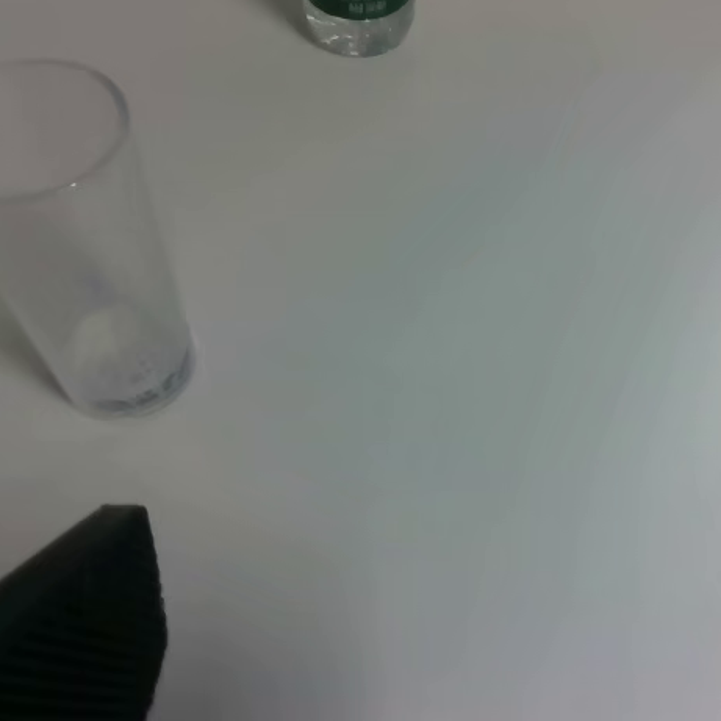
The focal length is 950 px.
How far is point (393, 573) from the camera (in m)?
0.350
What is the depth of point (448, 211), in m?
0.464
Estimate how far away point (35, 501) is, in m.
0.363
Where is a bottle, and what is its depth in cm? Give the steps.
Position in the image: (358, 10)
Endpoints: (305, 13), (413, 13)
Size in the image = 413 - 305 = 108 px
True size ≈ 5.8 cm
Depth = focal length × true size / size in the image = 950 × 5.8 / 108 = 51.0 cm
